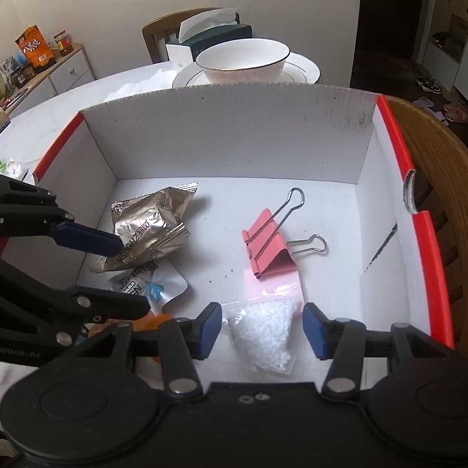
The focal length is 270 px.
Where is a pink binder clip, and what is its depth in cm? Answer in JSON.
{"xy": [269, 255], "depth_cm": 19.3}
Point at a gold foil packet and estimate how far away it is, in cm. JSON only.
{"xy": [149, 228], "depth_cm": 19.1}
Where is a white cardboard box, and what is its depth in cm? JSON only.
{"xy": [250, 143], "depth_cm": 23.0}
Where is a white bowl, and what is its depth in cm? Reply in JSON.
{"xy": [237, 61], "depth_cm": 29.6}
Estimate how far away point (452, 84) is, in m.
1.58
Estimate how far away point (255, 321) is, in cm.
16.2
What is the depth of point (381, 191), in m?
0.18
